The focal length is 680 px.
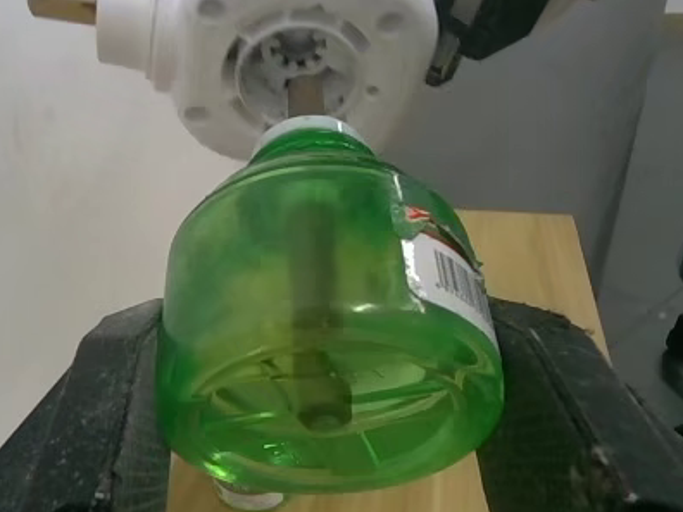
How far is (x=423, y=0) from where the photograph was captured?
0.14m

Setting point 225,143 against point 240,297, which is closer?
point 240,297

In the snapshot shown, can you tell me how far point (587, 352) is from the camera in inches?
3.03

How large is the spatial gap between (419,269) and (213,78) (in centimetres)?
8.2

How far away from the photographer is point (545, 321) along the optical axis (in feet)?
0.27

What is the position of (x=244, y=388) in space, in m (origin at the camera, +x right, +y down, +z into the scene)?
(-0.011, 0.015, 0.077)

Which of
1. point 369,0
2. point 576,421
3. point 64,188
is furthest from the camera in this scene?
point 64,188

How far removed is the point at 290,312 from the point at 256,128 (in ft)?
0.29

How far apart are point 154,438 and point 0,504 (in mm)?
23

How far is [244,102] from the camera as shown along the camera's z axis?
147mm

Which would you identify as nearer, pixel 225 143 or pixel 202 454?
pixel 202 454

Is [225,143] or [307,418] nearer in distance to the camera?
[307,418]

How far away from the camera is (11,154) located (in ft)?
1.01

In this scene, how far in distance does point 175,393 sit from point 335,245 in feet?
0.08

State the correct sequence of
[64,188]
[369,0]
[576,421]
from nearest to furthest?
[576,421], [369,0], [64,188]

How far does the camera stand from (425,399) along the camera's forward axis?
8.2cm

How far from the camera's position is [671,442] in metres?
0.07

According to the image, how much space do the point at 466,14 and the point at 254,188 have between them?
0.13 metres

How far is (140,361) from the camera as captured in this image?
0.08 m

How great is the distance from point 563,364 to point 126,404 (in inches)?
1.81

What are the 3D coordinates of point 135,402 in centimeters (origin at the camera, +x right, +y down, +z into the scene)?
(-2.2, 1.6, 7.2)

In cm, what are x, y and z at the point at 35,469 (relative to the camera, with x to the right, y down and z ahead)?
(-2.8, 2.0, 6.0)

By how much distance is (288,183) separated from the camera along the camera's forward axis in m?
0.08
